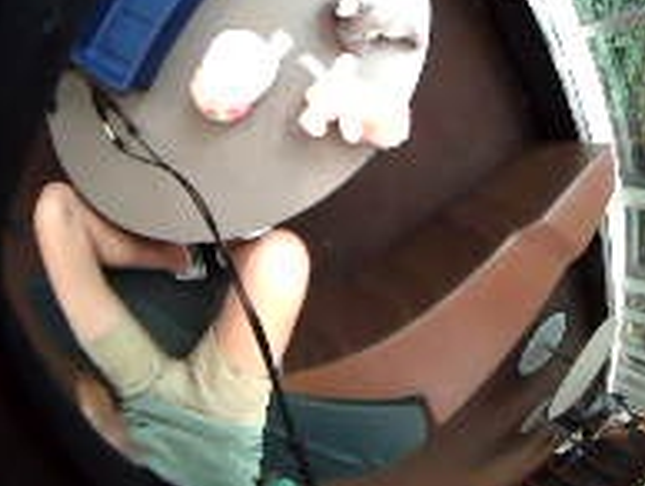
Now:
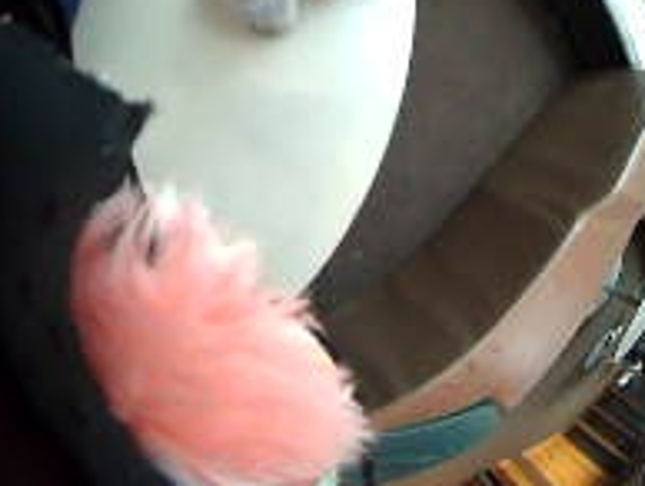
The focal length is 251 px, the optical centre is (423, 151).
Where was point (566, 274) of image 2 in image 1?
[500, 276]
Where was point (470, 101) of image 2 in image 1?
[447, 145]
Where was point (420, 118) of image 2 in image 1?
[408, 147]
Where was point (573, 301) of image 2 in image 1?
[505, 308]
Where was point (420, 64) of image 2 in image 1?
[418, 109]
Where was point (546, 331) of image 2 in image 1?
[481, 330]
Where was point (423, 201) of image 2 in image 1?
[396, 212]
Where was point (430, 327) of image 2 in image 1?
[386, 301]
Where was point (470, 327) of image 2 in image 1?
[420, 300]
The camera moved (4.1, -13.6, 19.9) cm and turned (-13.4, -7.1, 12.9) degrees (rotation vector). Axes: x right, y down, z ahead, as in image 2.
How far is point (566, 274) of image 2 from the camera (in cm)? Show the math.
Same point in image 1: (500, 276)
Lens distortion: too large to triangulate
Depth ~ 46.0 cm
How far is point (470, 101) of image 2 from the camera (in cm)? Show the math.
Same point in image 1: (447, 145)
Lens distortion: small
Corrected for the turn = (447, 145) rotated by (13.4, 7.1, -12.9) degrees = (471, 75)
Disparity in y = 75 - 101 = -26 px
Pixels from centre = 75 - 151 = -76 px
Depth = (focal length * move down - pixels from centre * move ahead) / disparity = (251 * (-13.6) - (-76) * 19.9) / (-26) = (-3413.6 - (-1512.4)) / (-26) = -1901.2 / (-26) = 73.1 cm
